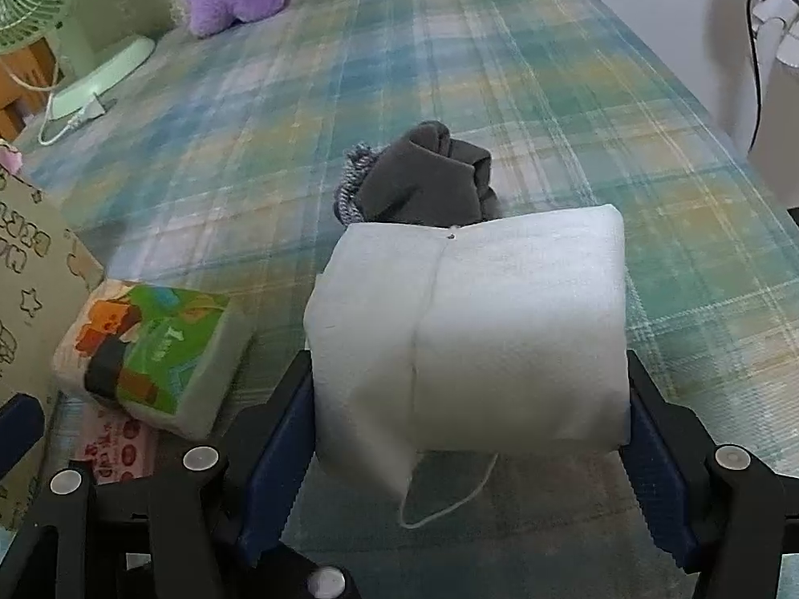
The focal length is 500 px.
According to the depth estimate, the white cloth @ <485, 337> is 10 cm from the camera.
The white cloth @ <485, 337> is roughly 7 cm across.
